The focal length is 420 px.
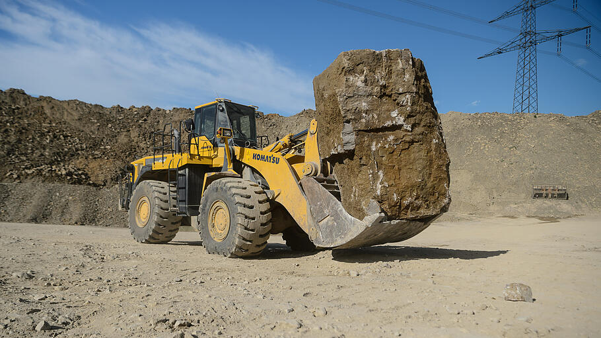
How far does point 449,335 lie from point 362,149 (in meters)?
3.06

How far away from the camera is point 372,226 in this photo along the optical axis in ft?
18.1

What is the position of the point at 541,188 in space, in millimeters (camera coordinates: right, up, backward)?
(15490, -1229, -26828)

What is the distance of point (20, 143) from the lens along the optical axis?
90.1 feet

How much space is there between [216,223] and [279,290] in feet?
10.4

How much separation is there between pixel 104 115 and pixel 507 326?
37993 millimetres

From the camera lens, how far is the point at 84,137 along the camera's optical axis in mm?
32125

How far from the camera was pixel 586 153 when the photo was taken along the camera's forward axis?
30.2m

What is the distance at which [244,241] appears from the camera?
678 centimetres

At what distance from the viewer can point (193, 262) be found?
262 inches

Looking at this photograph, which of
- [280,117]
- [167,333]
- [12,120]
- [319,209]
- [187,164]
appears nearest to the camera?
[167,333]

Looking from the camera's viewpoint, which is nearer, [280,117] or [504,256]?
[504,256]

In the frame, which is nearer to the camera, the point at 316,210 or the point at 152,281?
the point at 152,281

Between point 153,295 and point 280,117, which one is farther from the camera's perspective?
point 280,117

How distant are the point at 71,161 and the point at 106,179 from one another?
3.26 m

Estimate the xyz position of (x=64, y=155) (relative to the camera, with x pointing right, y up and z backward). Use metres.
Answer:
(-16.32, 0.91, -28.89)

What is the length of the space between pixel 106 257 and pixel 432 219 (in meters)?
5.22

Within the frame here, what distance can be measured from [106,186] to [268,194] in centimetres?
2309

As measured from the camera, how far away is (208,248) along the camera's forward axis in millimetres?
7543

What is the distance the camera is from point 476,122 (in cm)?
3538

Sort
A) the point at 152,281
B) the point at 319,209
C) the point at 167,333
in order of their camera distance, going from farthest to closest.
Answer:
the point at 319,209 → the point at 152,281 → the point at 167,333

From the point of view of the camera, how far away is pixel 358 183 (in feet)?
19.0

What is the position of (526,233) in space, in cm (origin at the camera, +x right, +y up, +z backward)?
(675, -191, -1247)
